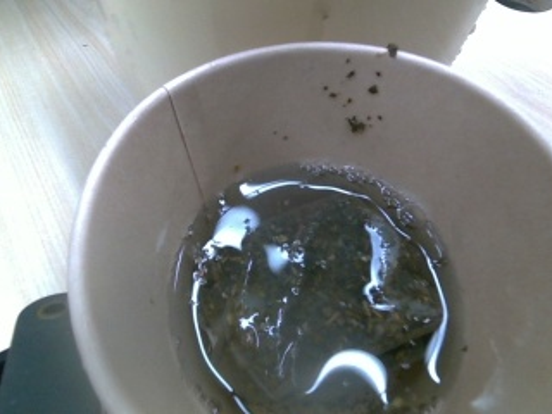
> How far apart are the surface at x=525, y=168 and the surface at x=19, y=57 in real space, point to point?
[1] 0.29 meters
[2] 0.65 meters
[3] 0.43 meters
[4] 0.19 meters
[1] 0.29 meters
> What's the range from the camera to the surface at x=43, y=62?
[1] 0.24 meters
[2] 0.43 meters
[1] 0.24 meters
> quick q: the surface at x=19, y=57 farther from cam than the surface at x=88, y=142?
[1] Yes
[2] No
[1] Yes
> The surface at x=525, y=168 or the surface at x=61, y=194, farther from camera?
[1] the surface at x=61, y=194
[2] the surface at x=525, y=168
[1] the surface at x=61, y=194
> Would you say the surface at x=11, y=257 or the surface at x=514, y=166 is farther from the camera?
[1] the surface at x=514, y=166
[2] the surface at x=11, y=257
[2] the surface at x=11, y=257
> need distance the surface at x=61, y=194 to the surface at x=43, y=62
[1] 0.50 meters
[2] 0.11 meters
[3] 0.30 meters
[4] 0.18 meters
[2] 0.11 meters
